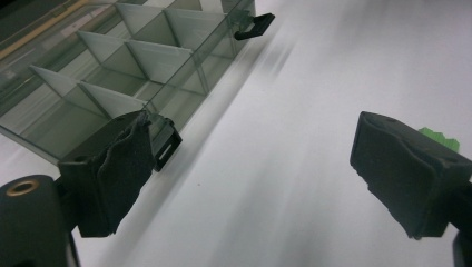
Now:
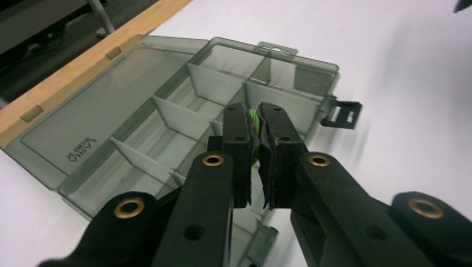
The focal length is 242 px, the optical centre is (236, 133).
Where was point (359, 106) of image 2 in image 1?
[271, 16]
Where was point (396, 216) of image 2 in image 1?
on the gripper
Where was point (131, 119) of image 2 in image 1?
[54, 50]
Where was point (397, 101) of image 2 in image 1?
[325, 22]
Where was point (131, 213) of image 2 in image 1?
on the gripper
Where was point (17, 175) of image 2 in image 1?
out of view
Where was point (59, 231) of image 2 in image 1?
out of view
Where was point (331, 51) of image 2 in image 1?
out of view
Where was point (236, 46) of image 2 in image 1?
out of view
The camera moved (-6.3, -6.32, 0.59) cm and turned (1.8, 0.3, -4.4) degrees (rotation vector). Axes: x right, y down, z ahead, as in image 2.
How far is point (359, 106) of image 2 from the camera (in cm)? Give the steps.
In image 1: (271, 16)
Lens distortion: small
Without the rotation = (271, 16) rotated by (-1.8, -0.3, 4.4) degrees = (278, 28)
Shift in x = 278 - 359 = -81 px
Pixels from centre = 278 - 236 = 42 px
Depth = (focal length · move right - pixels from centre · move ahead) / shift = (242 · (-6.3) - 42 · 0.59) / (-81) = (-1524.6 - 24.78) / (-81) = -1549.38 / (-81) = 19.1 cm
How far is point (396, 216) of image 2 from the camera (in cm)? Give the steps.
In image 1: it moves with the camera, so can't triangulate
Depth by eye ≈ 5.9 cm
